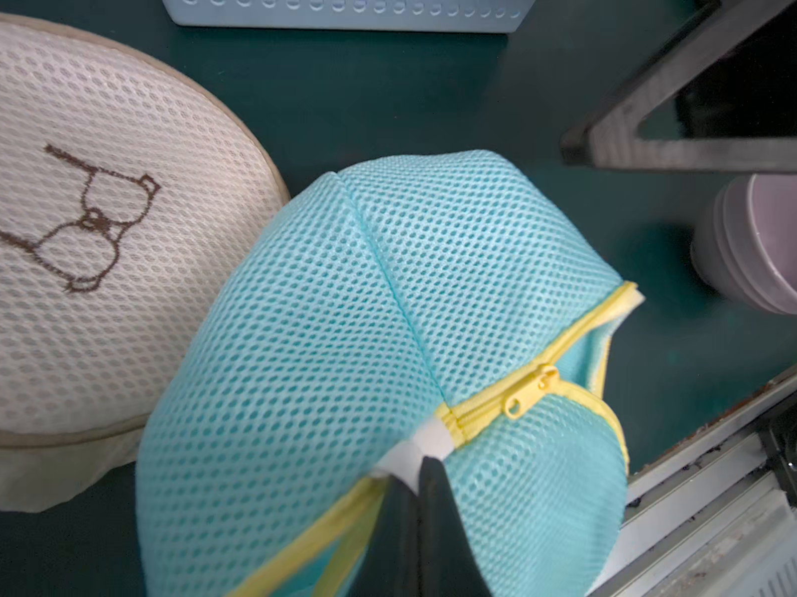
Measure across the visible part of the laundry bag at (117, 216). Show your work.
Actual size ≈ 18.0 cm
Endpoints: (117, 44), (117, 465)
Size in pixels = 465 - 44 = 421 px
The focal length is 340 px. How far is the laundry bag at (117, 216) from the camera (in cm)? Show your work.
Distance = focal length * actual size / size in pixels = 340 * 18.0 / 421 = 14.5 cm
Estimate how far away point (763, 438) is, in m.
0.286
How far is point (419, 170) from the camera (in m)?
0.138
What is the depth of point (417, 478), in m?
0.084
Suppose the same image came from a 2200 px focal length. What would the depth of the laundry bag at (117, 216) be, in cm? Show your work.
Distance = focal length * actual size / size in pixels = 2200 * 18.0 / 421 = 94.1 cm
